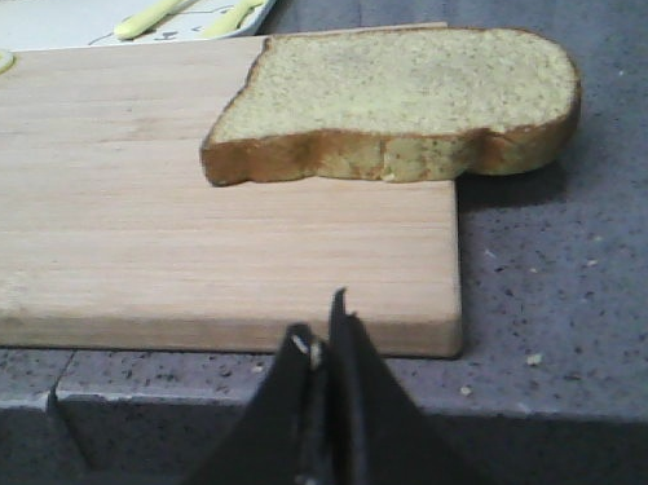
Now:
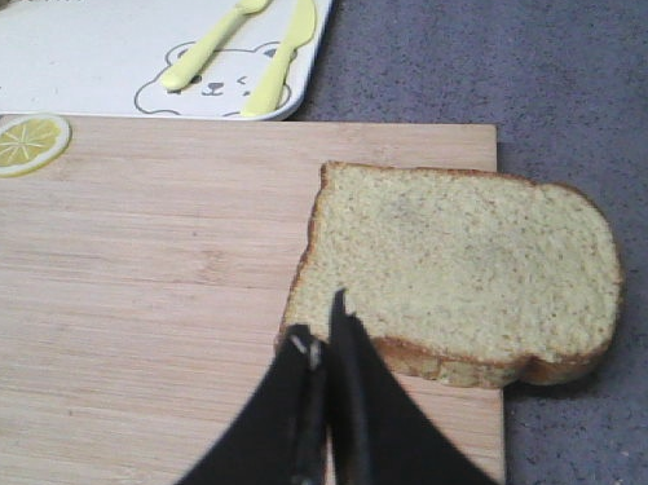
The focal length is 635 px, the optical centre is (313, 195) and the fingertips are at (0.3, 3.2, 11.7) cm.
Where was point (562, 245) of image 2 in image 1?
[513, 62]
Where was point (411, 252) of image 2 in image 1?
[354, 79]
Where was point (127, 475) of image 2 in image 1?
[17, 276]
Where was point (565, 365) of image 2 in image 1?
[519, 133]
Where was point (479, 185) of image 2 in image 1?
[426, 35]
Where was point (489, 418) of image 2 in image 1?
[439, 200]
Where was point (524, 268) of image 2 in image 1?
[473, 77]
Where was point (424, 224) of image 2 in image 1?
[369, 62]
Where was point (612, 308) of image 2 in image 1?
[568, 95]
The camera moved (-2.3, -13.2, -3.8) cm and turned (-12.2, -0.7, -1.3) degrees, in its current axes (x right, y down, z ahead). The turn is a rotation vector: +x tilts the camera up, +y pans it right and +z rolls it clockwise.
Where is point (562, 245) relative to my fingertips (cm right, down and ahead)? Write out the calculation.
Same point in image 1: (513, 62)
Lens distortion: small
Without the rotation = (513, 62) rotated by (12.2, 0.7, 1.3) degrees = (541, -84)
Disparity in y = -84 - 245 = -329 px
Pixels from centre = -84 - 195 = -279 px
Depth = (focal length * move down - pixels from centre * move ahead) / disparity = (635 * (-13.2) - (-279) * (-3.8)) / (-329) = (-8382 - 1060.2) / (-329) = -9442.2 / (-329) = 28.7 cm
Right of the camera: about 11.1 cm
Down from the camera: about 2.2 cm
Offset = (right, down, depth) - fingertips = (11.1, 2.2, 28.7) - (0.3, 3.2, 11.7) = (10.8, -1.0, 17.0) cm
Is that point where the fingertips would close? no
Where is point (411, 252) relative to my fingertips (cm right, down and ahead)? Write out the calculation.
Same point in image 1: (354, 79)
Lens distortion: small
Without the rotation = (354, 79) rotated by (12.2, 0.7, 1.3) degrees = (369, -68)
Disparity in y = -68 - 252 = -320 px
Pixels from centre = -68 - 195 = -263 px
Depth = (focal length * move down - pixels from centre * move ahead) / disparity = (635 * (-13.2) - (-263) * (-3.8)) / (-320) = (-8382 - 999.4) / (-320) = -9381.4 / (-320) = 29.3 cm
Right of the camera = (x - centre x) * depth / focal length = (411 - 313) * 29.3 / 635 = 4.5 cm
Down from the camera = (y - centre y) * depth / focal length = (252 - 195) * 29.3 / 635 = 2.6 cm
Offset = (right, down, depth) - fingertips = (4.5, 2.6, 29.3) - (0.3, 3.2, 11.7) = (4.2, -0.6, 17.6) cm
Is that point where the fingertips would close? no
